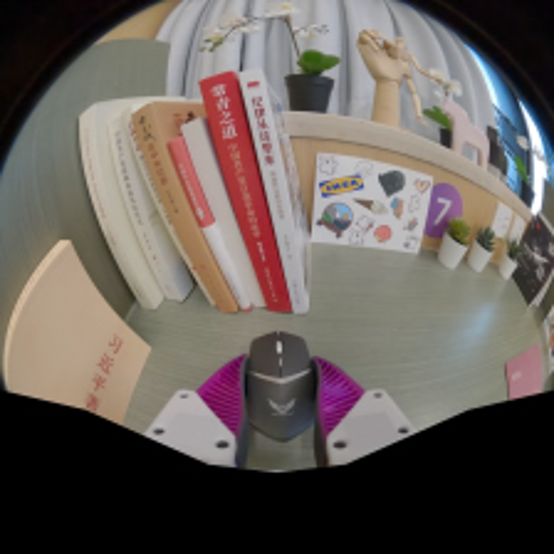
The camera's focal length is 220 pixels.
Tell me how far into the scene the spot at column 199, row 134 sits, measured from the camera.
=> 5.1 in
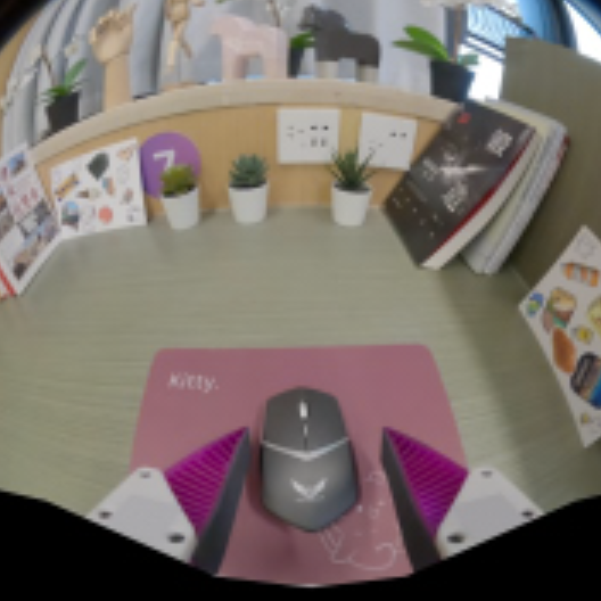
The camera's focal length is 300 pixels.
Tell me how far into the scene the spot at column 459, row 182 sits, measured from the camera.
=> 12.7 in
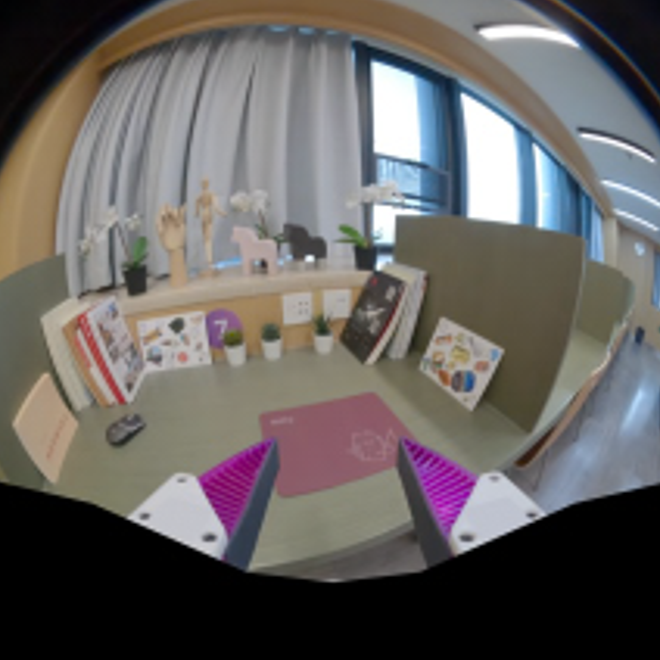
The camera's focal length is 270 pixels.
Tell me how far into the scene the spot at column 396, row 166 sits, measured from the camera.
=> 50.2 in
